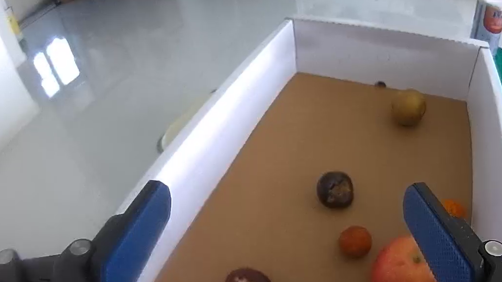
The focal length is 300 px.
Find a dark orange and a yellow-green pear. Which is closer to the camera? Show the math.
Dark orange: pixel (354, 241), depth ≈ 24.3 cm
Yellow-green pear: pixel (408, 108), depth ≈ 35.5 cm
Comparison: 24.3 < 35.5
Answer: dark orange
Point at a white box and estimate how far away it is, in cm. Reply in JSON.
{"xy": [491, 129], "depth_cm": 25.7}
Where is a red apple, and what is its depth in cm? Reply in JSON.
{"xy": [401, 271], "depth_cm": 18.9}
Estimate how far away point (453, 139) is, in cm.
34.6
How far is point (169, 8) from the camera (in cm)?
250.5
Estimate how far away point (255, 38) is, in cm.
185.3
